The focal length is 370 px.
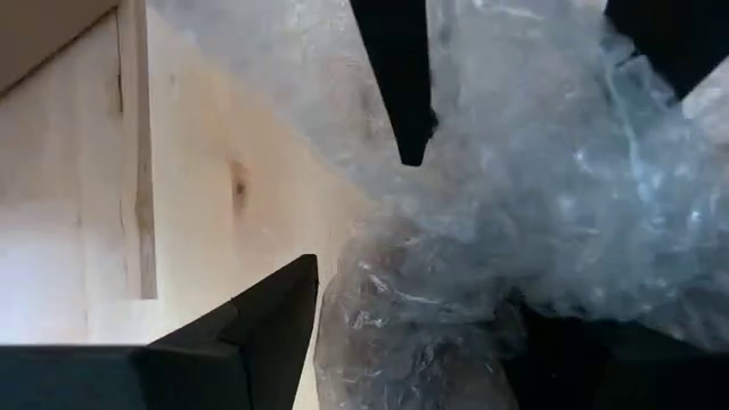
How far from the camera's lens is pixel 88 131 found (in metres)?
0.203

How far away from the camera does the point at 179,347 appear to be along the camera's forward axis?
2.21 inches

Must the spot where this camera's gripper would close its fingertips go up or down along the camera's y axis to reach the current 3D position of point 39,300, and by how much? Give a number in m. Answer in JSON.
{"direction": "down", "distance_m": 0.033}

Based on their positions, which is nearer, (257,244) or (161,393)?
(161,393)

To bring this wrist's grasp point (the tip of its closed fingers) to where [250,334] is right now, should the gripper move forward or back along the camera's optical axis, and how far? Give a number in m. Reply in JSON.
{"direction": "back", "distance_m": 0.048}

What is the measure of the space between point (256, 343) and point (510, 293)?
5.8cm

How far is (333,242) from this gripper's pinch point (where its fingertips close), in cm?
7.8

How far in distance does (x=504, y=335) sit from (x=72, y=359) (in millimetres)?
84

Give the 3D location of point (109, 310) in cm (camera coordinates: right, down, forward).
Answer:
(-14.0, 5.6, 19.9)

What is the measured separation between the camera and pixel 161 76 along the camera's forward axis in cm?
19.8

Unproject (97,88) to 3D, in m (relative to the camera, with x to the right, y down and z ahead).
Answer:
(-0.151, -0.067, 0.203)

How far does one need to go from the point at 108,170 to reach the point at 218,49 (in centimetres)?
9.0

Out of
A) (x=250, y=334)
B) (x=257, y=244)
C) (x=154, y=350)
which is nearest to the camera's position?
(x=154, y=350)

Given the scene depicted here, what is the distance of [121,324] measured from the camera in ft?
0.648

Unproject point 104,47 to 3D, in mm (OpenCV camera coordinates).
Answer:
(-147, -90, 203)

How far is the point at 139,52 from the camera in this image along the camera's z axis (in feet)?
0.658

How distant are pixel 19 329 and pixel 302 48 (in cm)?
22.2

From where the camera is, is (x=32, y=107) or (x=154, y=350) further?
(x=32, y=107)

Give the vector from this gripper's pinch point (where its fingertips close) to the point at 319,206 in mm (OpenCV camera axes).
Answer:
(-34, -20, 75)

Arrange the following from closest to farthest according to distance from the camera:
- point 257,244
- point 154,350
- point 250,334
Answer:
point 154,350, point 250,334, point 257,244

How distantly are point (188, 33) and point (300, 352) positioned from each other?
0.187 meters

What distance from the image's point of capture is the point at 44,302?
204mm

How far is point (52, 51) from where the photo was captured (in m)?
0.201

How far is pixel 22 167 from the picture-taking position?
8.21 inches

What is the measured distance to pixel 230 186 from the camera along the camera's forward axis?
191 mm

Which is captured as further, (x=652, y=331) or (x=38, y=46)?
(x=38, y=46)

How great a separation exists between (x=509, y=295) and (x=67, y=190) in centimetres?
23.5
